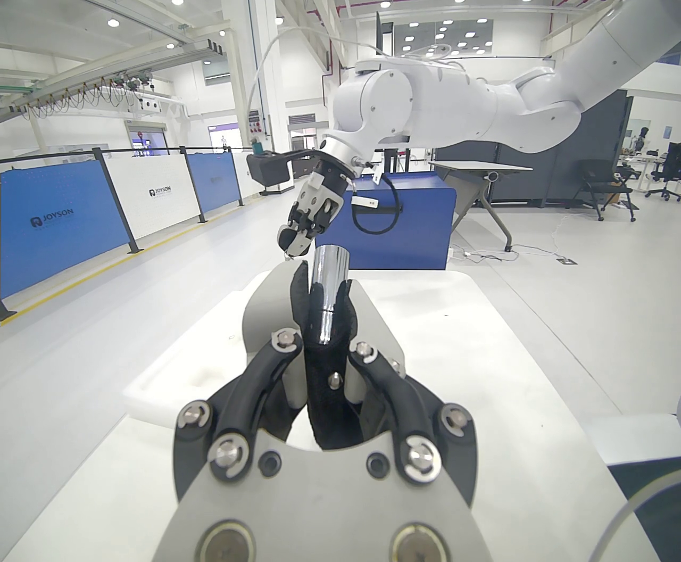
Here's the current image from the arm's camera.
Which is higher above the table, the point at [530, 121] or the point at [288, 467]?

point at [530, 121]

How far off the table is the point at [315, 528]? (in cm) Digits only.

23.1

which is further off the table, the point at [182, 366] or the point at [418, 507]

point at [418, 507]

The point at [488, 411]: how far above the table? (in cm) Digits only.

0.0

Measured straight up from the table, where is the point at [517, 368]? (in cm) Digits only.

0.0

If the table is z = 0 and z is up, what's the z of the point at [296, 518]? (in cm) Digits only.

23.1

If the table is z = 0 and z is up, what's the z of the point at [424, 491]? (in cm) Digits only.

23.0

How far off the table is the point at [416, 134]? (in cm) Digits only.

32.4

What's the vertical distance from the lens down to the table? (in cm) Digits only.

29.5

